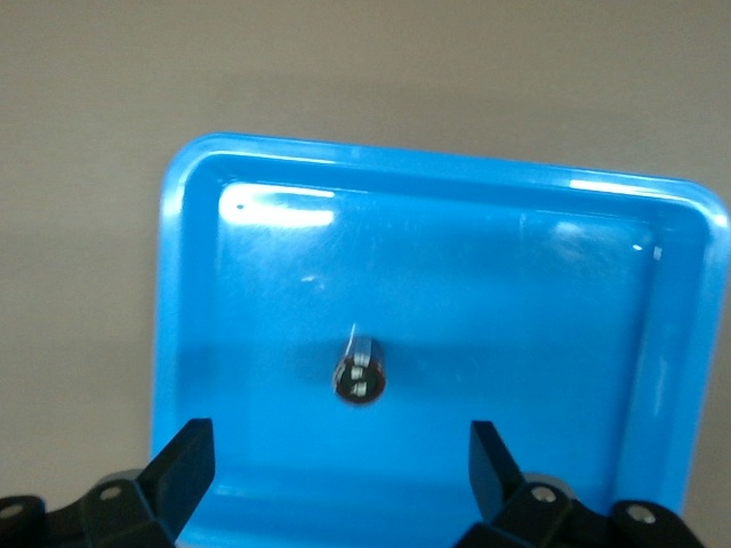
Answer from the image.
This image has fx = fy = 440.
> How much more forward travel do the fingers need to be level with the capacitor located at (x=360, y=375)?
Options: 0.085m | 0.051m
0.085m
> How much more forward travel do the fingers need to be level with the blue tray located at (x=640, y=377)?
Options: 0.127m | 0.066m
0.127m
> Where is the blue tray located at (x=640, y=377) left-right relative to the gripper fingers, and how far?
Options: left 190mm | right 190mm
right 190mm
